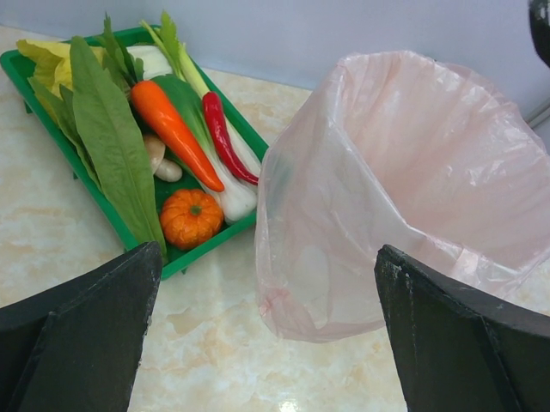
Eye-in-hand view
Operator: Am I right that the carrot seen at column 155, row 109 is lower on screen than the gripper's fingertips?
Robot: no
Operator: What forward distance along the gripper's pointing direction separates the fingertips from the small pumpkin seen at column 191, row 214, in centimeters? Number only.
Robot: 20
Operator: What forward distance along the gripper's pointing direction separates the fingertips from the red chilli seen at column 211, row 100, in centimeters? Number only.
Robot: 36
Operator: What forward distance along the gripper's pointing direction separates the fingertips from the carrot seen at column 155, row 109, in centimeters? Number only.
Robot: 31
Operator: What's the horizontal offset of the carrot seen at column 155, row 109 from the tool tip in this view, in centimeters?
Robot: left 14
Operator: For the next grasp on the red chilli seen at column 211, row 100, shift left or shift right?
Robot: left
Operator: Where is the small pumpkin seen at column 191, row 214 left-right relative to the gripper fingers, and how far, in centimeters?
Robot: left 9
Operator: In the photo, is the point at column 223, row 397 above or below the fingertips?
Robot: below
